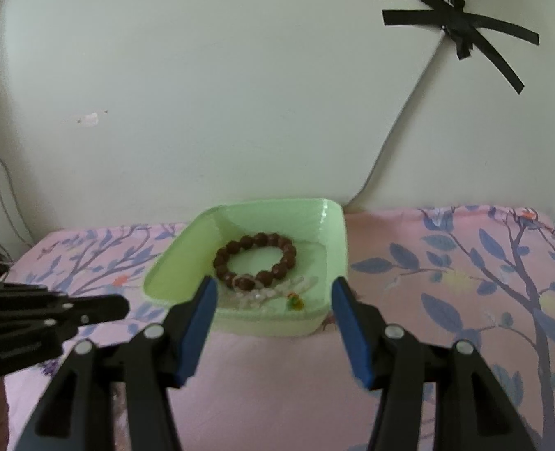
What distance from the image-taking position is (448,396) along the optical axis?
0.048m

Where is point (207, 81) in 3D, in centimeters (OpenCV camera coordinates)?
(-7.9, -16.5, 24.9)

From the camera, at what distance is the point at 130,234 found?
0.399 metres

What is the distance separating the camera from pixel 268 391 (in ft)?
0.506

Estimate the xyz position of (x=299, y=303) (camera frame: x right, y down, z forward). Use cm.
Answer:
(1.9, 6.7, 21.0)

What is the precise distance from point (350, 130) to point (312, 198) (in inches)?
3.79

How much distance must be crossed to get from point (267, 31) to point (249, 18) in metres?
0.027

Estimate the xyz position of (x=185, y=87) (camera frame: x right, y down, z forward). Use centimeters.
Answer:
(-10.9, -16.5, 25.6)

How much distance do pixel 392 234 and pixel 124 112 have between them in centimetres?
39.4

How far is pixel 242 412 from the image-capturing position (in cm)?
14.1

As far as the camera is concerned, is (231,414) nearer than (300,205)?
Yes

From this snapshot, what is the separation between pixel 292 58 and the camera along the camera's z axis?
221mm

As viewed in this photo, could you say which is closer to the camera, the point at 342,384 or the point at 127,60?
the point at 342,384

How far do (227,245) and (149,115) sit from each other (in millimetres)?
203

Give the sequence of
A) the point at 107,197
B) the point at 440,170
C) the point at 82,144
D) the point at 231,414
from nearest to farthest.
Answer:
the point at 231,414 < the point at 440,170 < the point at 82,144 < the point at 107,197

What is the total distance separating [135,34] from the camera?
21.7cm

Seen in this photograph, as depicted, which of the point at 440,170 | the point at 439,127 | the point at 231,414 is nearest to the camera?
the point at 231,414

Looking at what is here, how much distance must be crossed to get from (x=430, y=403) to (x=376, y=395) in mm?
41

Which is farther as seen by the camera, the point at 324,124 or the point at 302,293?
the point at 324,124

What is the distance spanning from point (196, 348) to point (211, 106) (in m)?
0.265

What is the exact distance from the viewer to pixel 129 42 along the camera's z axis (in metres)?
0.224

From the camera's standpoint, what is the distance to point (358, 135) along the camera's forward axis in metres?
0.254

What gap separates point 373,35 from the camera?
0.620ft
